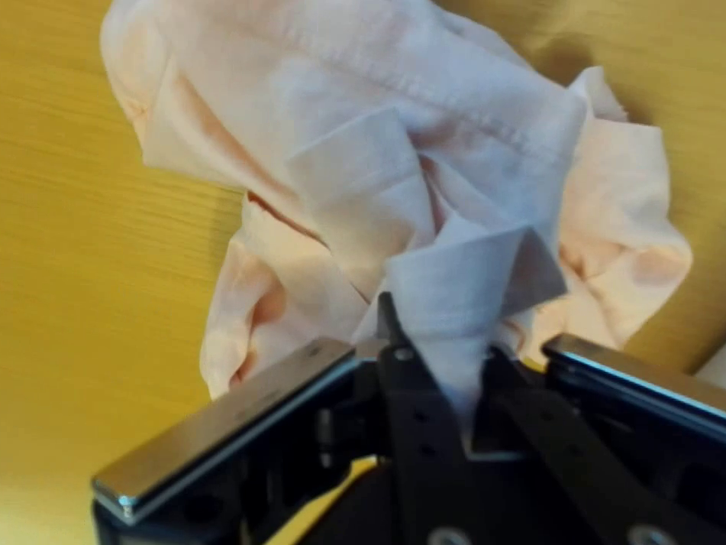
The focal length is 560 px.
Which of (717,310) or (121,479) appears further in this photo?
(717,310)

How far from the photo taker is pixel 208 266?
12.01 inches

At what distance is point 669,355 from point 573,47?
0.552 feet

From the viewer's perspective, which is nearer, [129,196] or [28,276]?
[129,196]

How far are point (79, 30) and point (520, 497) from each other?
0.251 m

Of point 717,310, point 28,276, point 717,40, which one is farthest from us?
point 28,276

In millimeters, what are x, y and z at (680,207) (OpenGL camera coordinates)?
(134, 28, -249)

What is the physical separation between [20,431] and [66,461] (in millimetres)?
45

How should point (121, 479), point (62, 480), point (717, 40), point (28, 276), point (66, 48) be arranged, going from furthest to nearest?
1. point (62, 480)
2. point (28, 276)
3. point (66, 48)
4. point (717, 40)
5. point (121, 479)

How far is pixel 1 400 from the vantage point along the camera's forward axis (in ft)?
1.366

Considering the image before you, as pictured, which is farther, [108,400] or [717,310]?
[108,400]

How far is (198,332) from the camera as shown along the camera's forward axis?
13.33 inches

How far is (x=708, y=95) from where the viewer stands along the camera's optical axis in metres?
0.221

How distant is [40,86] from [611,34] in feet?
0.805

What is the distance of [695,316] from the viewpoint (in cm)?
28.1

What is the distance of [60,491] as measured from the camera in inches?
19.32

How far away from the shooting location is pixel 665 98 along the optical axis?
22.3 centimetres

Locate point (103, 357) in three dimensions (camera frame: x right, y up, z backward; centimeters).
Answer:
(-17.5, -5.7, -36.6)

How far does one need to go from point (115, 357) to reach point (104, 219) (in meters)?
0.113

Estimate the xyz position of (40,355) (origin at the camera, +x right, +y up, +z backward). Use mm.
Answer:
(-225, -58, -375)

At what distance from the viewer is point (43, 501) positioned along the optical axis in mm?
507

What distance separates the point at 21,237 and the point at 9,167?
4.6cm

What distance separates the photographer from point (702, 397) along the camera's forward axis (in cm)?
11.3
